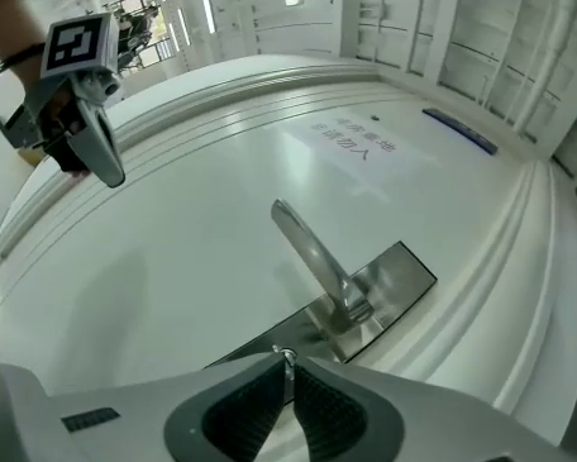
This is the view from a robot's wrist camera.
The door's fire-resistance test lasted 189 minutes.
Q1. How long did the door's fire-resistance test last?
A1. The door's fire-resistance test lasted 189 minutes.

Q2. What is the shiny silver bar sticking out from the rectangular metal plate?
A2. It is a lever-style door handle.

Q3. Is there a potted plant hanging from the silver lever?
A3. No, there isn't.

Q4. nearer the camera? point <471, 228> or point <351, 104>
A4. point <471, 228>

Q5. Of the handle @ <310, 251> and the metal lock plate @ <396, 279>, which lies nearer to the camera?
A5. handle

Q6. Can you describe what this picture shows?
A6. A wrist or hand-held gripper camera looks at a white door with a metal lever handle and a paper sign, while another gripper device with a square black-and-white marker is visible at the upper left.

